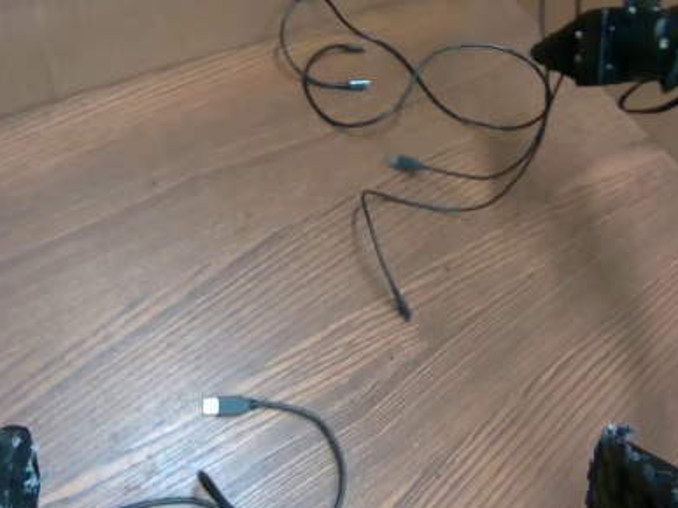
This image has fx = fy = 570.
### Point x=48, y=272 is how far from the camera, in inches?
20.8 in.

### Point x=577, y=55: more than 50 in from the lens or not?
No.

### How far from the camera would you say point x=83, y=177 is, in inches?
23.1 in.

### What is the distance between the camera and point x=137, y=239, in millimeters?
571 mm.

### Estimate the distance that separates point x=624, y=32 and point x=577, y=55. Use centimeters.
5.0 cm.

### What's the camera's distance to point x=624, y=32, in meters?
0.500 m.

